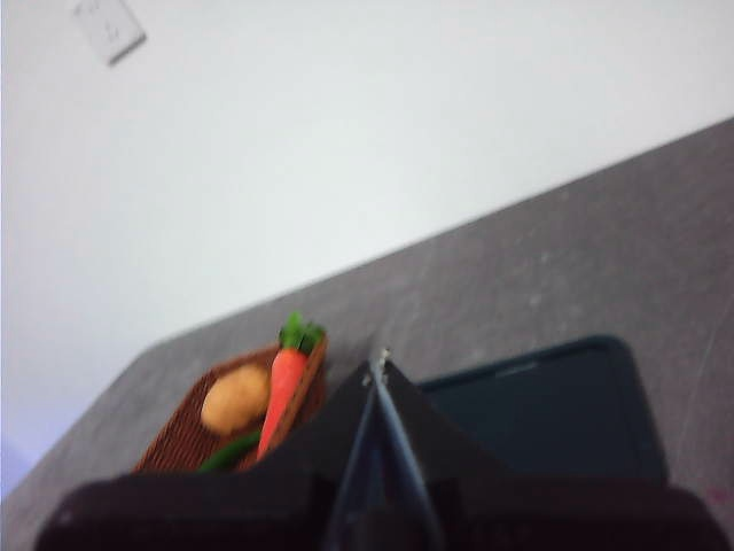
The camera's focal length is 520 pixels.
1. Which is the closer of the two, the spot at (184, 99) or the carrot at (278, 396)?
the carrot at (278, 396)
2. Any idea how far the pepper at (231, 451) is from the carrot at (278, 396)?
3.0 inches
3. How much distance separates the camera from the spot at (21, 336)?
44.3 inches
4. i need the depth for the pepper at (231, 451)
20.5 inches
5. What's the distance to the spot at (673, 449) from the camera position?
13.1 inches
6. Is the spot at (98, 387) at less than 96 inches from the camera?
yes
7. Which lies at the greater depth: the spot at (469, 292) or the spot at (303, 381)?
the spot at (469, 292)
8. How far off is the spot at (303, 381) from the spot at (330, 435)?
16.9 inches
